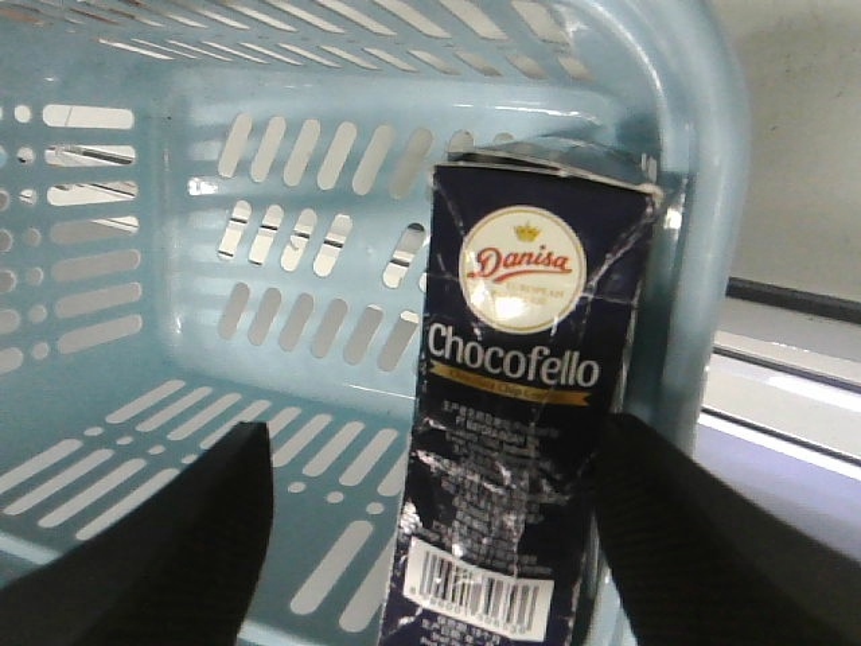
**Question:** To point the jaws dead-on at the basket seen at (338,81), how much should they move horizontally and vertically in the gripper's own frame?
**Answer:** left: 0.04 m and up: 0.06 m

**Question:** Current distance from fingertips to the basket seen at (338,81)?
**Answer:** 0.21 m

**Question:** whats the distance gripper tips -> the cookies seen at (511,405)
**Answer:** 0.02 m

